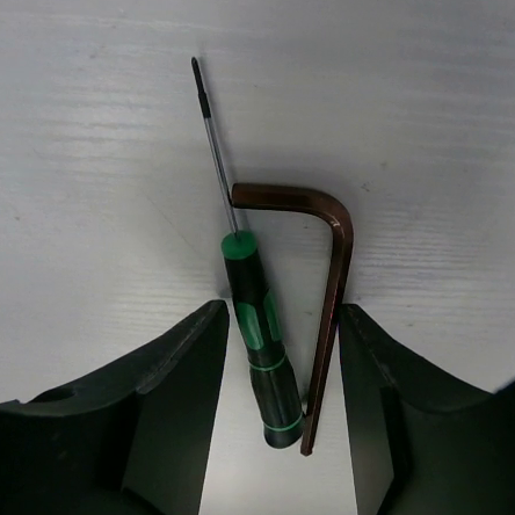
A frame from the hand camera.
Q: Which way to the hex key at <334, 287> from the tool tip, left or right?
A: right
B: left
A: A: right
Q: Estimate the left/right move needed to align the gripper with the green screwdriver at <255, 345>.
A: 0.8 centimeters left
